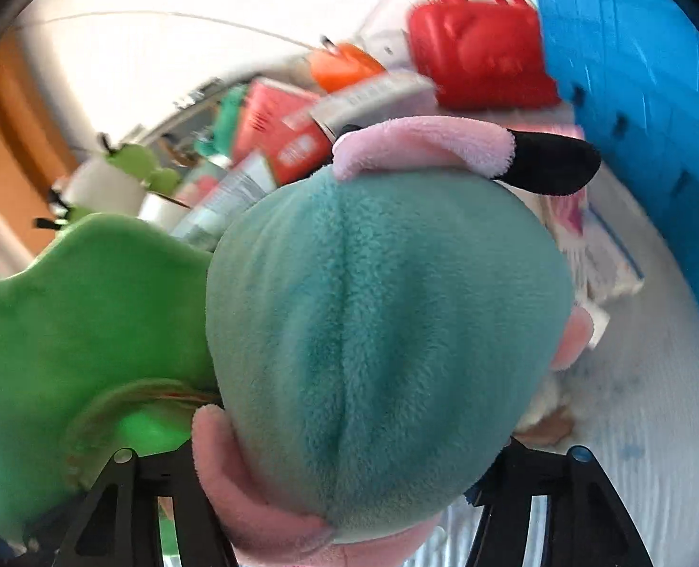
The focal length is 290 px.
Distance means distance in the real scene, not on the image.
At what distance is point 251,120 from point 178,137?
349 mm

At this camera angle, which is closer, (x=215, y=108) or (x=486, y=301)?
(x=486, y=301)

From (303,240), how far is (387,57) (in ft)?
2.025

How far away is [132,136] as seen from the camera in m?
0.530

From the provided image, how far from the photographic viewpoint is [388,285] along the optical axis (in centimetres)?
5.6

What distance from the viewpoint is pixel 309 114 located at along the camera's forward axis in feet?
0.743

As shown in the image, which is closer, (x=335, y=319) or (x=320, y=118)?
(x=335, y=319)

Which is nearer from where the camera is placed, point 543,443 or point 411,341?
point 411,341

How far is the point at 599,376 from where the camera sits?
139 mm

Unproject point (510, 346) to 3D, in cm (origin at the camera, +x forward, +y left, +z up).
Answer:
(5.4, -3.4, -1.3)

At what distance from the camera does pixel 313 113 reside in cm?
22.4

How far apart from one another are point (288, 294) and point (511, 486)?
0.239ft

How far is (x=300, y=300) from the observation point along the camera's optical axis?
0.059 metres

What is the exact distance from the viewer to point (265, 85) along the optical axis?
246 mm

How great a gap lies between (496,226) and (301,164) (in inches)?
8.33

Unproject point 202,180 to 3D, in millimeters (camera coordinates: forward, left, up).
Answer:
(242, 139, 100)

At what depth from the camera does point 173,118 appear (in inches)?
17.05

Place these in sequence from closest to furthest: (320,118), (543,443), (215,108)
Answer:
(543,443), (320,118), (215,108)

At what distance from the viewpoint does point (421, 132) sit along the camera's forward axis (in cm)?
5.9

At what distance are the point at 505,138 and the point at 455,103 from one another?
503 millimetres

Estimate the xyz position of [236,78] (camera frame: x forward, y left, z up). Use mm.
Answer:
(431, 214, 398)

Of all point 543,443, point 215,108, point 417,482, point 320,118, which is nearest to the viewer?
point 417,482

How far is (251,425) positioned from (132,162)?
0.327 m
